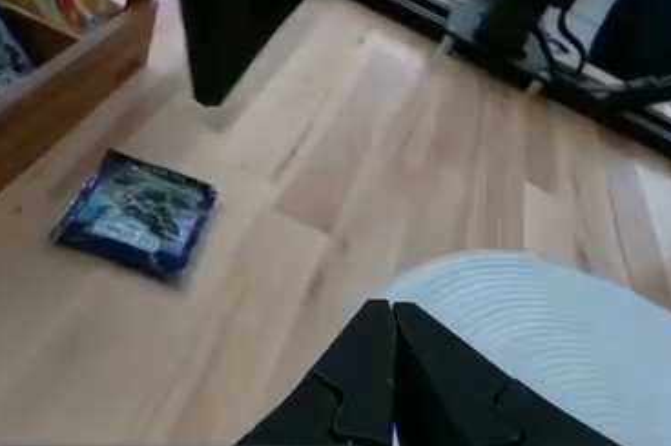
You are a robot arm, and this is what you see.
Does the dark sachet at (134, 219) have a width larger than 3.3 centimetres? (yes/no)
Yes.
